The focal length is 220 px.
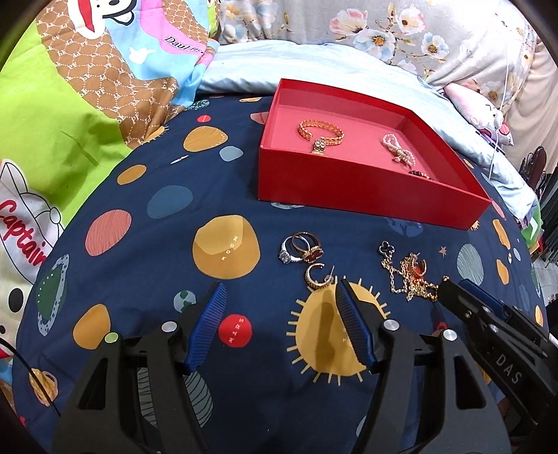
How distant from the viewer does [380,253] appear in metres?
0.15

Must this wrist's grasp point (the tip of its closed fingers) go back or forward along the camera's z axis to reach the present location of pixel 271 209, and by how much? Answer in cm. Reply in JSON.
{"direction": "forward", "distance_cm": 3.4}

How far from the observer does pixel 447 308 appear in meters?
0.12

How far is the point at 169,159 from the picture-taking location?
0.20 meters

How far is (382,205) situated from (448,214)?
0.08 metres

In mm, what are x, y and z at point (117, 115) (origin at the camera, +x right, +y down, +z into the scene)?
(-204, -141, 184)

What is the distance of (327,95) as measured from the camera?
29.4 centimetres

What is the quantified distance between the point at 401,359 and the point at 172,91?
1.226ft

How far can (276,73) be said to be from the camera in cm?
34.4

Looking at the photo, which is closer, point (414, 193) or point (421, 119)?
point (414, 193)

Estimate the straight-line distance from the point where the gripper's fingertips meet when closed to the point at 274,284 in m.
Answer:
0.003

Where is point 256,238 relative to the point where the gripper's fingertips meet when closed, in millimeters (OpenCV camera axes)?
(-15, -27, 17)

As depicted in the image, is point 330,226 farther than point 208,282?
Yes

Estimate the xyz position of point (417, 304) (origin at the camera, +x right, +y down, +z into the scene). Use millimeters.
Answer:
(102, 57, 127)

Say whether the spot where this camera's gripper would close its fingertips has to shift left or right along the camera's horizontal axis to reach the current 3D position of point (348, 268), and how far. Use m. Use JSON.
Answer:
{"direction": "right", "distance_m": 0.048}

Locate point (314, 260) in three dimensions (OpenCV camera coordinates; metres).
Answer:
(0.023, 0.022, 0.141)

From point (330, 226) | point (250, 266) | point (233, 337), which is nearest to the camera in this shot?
point (233, 337)

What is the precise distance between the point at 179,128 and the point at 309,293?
26.1 cm

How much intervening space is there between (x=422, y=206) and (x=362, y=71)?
2.226 ft

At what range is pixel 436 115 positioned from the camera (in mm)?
415

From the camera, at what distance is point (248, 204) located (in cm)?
16.5

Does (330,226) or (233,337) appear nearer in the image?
(233,337)

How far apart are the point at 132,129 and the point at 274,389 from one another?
1.036 feet

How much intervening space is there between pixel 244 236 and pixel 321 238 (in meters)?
0.06

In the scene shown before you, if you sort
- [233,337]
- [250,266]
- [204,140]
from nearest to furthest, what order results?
[233,337] < [250,266] < [204,140]

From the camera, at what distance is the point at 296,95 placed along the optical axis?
0.30 metres

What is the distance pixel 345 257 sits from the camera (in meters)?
0.15
